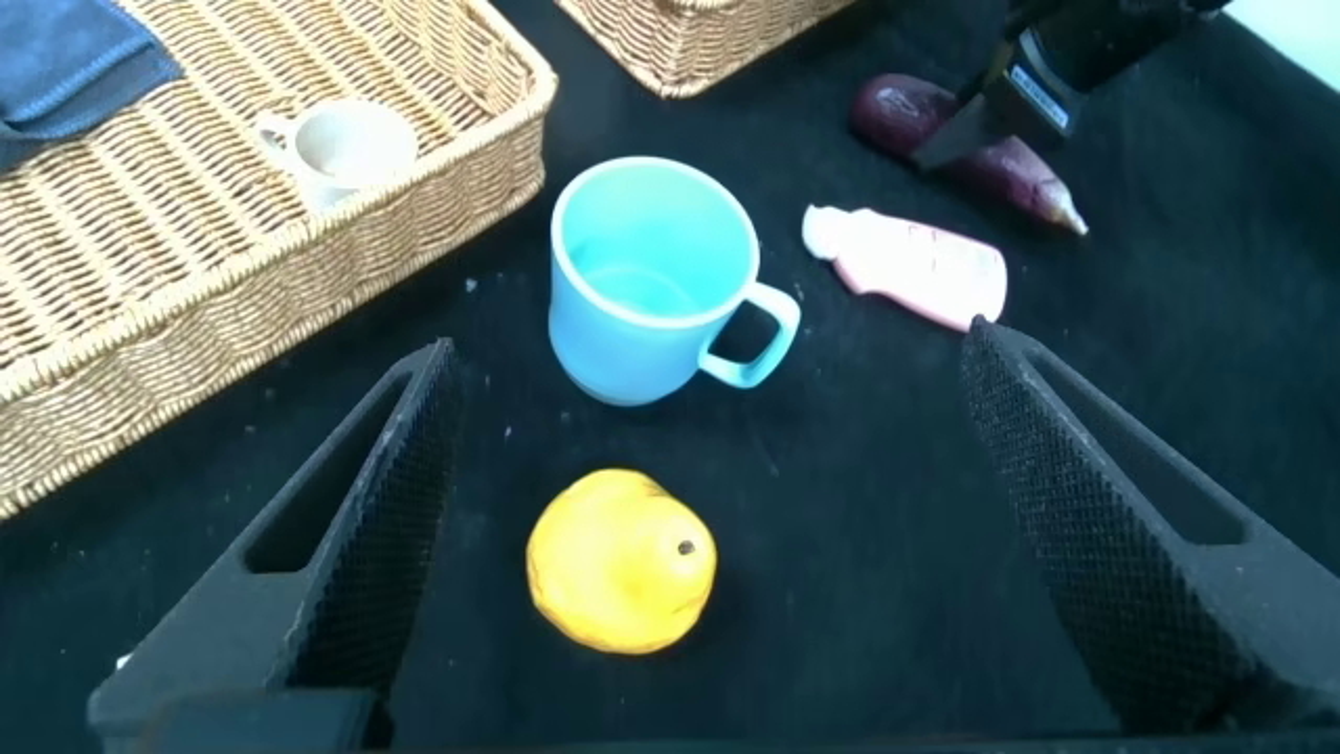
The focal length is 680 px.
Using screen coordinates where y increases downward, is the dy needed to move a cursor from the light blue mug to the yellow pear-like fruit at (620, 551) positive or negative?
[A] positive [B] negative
[A]
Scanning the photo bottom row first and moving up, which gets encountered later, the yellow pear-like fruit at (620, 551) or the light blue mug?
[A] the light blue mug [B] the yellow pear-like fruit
[A]
